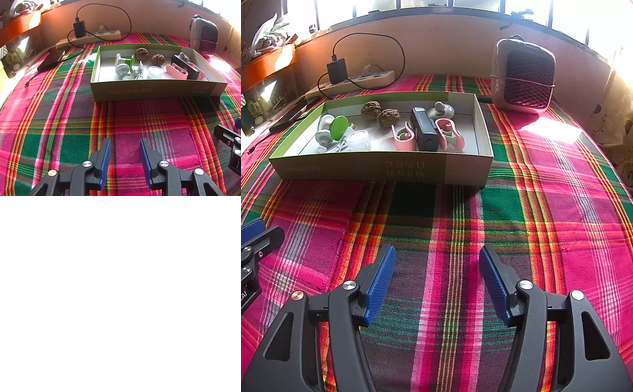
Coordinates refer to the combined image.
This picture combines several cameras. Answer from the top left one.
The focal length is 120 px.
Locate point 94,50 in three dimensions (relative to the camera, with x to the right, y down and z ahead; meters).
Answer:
(-0.077, -0.144, 0.327)

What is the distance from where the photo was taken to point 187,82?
0.487ft

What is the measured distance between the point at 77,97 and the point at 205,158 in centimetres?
20.2

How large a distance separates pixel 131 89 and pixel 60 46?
384 millimetres

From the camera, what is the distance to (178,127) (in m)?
0.133

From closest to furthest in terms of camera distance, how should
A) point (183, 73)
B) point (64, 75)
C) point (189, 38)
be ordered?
1. point (183, 73)
2. point (64, 75)
3. point (189, 38)

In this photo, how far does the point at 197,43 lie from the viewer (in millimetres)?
274

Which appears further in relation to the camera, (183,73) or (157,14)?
(157,14)

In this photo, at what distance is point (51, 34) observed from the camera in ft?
1.472

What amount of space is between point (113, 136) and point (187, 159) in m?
0.090

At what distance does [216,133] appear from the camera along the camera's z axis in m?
0.116

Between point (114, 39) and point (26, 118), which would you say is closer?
point (26, 118)

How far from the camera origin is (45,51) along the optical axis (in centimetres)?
42.0

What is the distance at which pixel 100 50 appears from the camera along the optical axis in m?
0.249

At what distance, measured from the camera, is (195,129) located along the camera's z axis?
0.129m

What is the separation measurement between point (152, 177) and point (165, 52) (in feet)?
0.901

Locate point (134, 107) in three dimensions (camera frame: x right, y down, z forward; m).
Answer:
(0.019, 0.013, 0.159)
